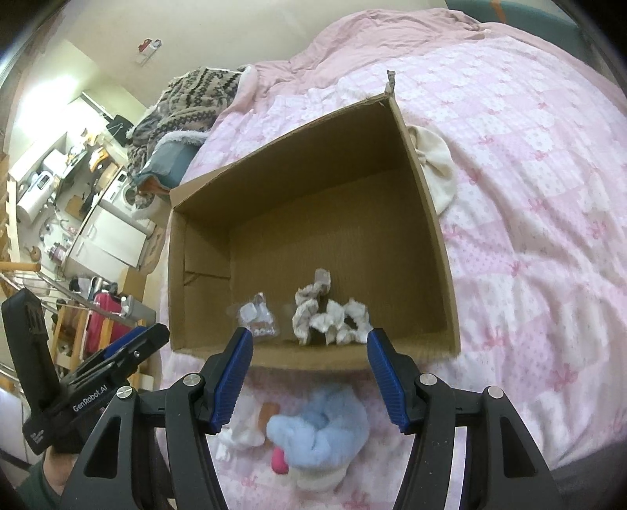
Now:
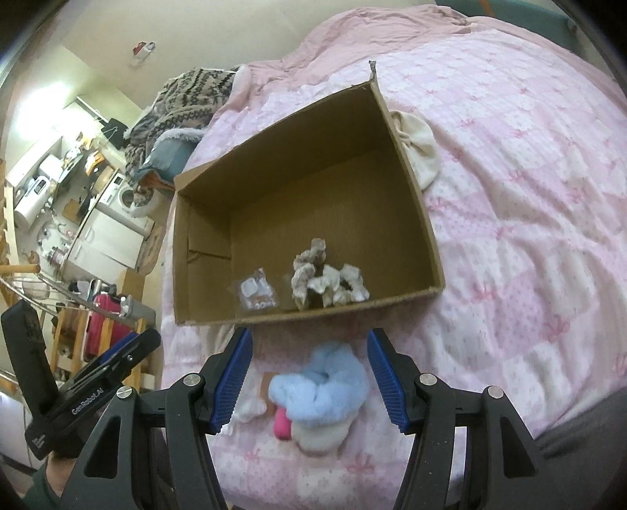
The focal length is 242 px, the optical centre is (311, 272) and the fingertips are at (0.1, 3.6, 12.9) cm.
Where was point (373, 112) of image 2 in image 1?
[389, 128]
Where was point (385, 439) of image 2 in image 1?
[383, 480]
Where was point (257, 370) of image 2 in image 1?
[255, 398]
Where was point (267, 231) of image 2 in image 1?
[268, 253]
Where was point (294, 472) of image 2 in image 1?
[291, 502]
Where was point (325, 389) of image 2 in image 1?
[324, 436]
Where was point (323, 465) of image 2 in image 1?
[319, 500]
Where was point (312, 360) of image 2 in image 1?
[312, 399]
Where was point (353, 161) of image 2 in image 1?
[364, 180]
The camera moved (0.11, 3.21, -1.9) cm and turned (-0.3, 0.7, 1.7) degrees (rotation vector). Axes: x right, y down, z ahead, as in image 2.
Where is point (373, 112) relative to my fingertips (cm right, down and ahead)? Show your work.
Match in image 1: (389, 128)
Lens distortion: too large to triangulate
Estimated depth ≈ 19.4 cm
Right of the camera ≈ 6.1 cm
Down from the camera ≈ -15.8 cm
Offset = (right, down, depth) - fingertips = (6.1, -15.8, 19.4) - (0.1, 3.6, 12.9) = (6.0, -19.4, 6.5) cm
Between the fingers? no
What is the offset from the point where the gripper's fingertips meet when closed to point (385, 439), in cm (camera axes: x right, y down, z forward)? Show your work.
Match in image 1: (383, 480)
Lens distortion: too large to triangulate
Estimated depth ≈ 15.8 cm
Right of the camera ≈ 6.2 cm
Down from the camera ≈ 13.9 cm
Offset = (right, down, depth) - fingertips = (6.2, 13.9, 15.8) - (0.1, 3.6, 12.9) = (6.1, 10.3, 2.9) cm
Between the fingers? no
